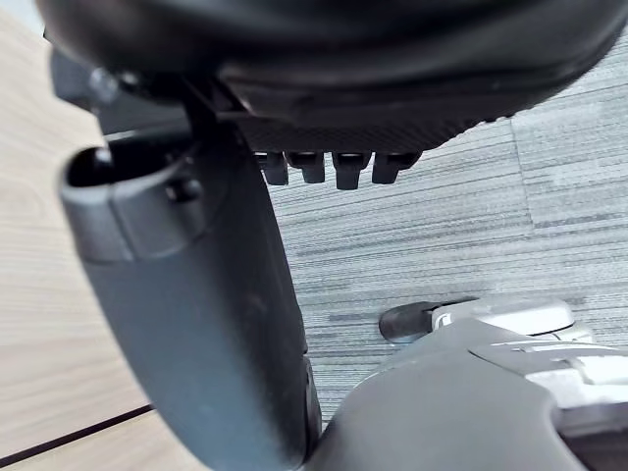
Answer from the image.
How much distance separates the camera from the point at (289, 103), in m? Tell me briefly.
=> The distance from the camera to the point at (289, 103) is 0.051 meters.
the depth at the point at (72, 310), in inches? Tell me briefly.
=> The depth of the point at (72, 310) is 13.7 inches.
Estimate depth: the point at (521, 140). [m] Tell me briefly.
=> Looking through the camera, the point at (521, 140) is about 0.588 meters away.
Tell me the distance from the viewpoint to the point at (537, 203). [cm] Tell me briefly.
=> In this image, the depth of the point at (537, 203) is roughly 56.1 centimeters.
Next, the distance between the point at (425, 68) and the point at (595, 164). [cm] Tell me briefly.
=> Between the point at (425, 68) and the point at (595, 164), the distance is 71.2 centimeters.
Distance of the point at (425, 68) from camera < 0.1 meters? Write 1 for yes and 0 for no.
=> 1
